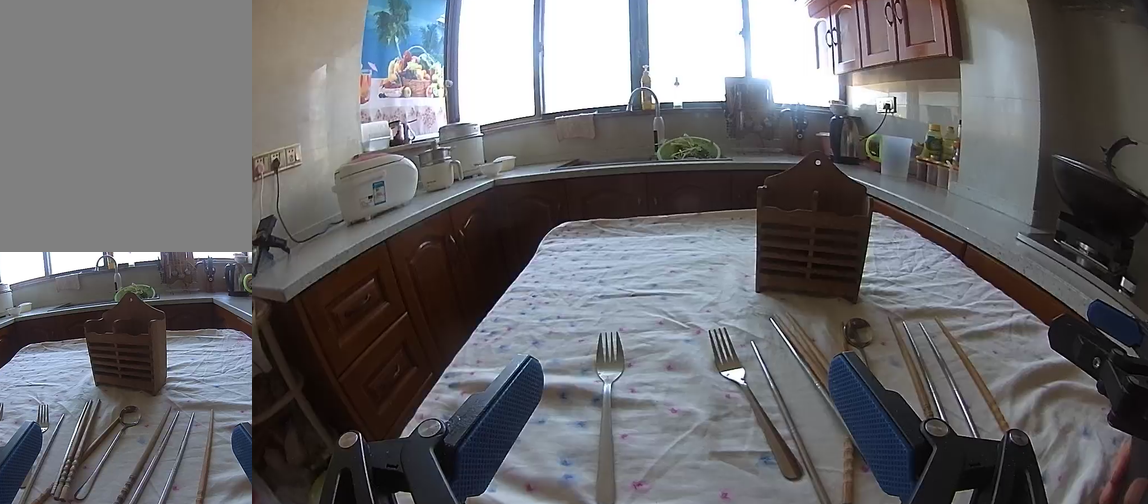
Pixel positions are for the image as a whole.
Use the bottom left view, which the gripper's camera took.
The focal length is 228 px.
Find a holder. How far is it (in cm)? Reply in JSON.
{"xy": [127, 351], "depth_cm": 41.7}
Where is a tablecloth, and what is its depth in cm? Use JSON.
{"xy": [242, 399], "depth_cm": 36.7}
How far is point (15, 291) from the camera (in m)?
2.053
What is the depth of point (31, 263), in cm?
210.4
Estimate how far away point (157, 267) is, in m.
1.844
